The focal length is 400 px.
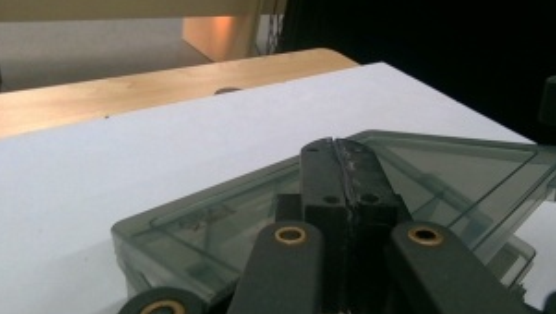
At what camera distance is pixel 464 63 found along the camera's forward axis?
41.02 inches

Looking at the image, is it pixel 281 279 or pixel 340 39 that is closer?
pixel 281 279

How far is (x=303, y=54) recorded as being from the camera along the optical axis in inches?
23.44

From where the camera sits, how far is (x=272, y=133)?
1.191 feet

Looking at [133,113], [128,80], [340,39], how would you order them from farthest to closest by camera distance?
[340,39] > [128,80] > [133,113]

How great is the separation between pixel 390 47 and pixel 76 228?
1.163 m

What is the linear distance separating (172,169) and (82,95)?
0.161 m

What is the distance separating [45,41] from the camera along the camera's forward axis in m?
2.004

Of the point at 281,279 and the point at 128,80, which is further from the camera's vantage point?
the point at 128,80

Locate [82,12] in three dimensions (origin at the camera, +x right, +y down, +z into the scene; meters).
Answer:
(-0.666, -0.494, 1.399)

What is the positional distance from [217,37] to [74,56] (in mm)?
677

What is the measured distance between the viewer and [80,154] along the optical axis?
0.944 feet

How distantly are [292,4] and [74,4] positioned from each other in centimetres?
74.3

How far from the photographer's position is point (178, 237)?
0.587 ft

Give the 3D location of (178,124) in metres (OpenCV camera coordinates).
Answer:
(-0.084, -0.027, 0.344)

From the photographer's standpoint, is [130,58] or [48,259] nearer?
[48,259]

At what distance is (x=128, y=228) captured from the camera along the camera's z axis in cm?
18.4

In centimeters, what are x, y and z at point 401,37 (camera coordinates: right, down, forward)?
(36.9, -35.5, 119.2)

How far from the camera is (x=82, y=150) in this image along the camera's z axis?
29.1cm

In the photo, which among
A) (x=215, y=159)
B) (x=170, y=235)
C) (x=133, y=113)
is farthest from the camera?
(x=133, y=113)

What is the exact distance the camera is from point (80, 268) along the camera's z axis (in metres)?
0.214

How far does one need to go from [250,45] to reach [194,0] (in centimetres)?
36.0

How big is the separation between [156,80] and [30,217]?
0.241 meters
